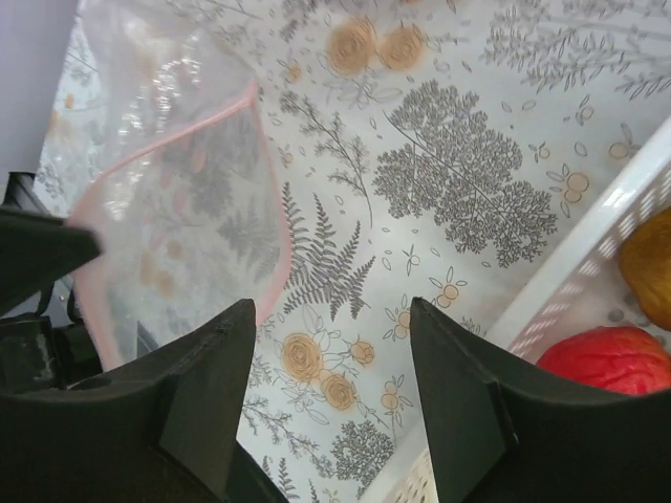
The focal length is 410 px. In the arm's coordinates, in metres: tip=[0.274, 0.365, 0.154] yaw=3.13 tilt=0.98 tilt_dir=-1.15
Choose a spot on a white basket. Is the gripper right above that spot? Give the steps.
White basket: pixel (564, 283)
Spot straight below the gripper: (447, 282)
Gap right in the image ≈ 0.071 m
Gap up in the image ≈ 0.009 m
Image right, in the arm's axes = (cos(yaw), sin(yaw)) = (cos(3.13), sin(3.13)) = (-1.000, 0.012)
Image up, in the arm's axes = (-sin(yaw), cos(yaw)) = (-0.012, -1.000)
Move = gap right × image right + gap up × image up = 0.071 × (-1.000, 0.012) + 0.009 × (-0.012, -1.000) = (-0.071, -0.008) m
New position = tip + move = (0.274, 0.365) + (-0.071, -0.008) = (0.203, 0.357) m
Distance to move = √((-0.071)² + (-0.008)²) = 0.071 m
Lined up (within 0.02 m)? 0.071 ≥ 0.02, so no
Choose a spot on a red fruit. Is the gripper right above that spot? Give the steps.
Red fruit: pixel (623, 361)
Spot straight below the gripper: (447, 282)
Gap right in the image ≈ 0.091 m
Gap up in the image ≈ -0.023 m
Image right, in the arm's axes = (cos(yaw), sin(yaw)) = (cos(3.13), sin(3.13)) = (-1.000, 0.012)
Image up, in the arm's axes = (-sin(yaw), cos(yaw)) = (-0.012, -1.000)
Move = gap right × image right + gap up × image up = 0.091 × (-1.000, 0.012) + (-0.023) × (-0.012, -1.000) = (-0.091, 0.024) m
New position = tip + move = (0.274, 0.365) + (-0.091, 0.024) = (0.183, 0.389) m
Distance to move = √((-0.091)² + 0.024²) = 0.094 m
Lined up (within 0.02 m)? 0.094 ≥ 0.02, so no
